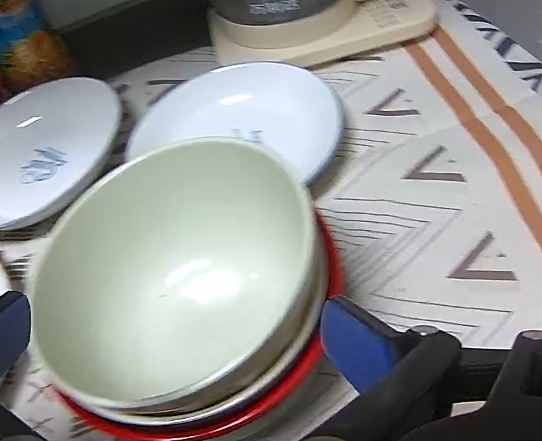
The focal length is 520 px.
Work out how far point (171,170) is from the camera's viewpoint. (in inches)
Around 11.5 in
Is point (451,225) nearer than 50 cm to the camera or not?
Yes
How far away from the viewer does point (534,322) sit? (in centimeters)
Around 29.0 cm
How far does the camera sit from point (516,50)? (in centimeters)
Around 44.0 cm
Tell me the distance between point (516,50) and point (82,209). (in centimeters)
Around 41.2 cm
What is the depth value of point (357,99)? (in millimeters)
Around 443 mm
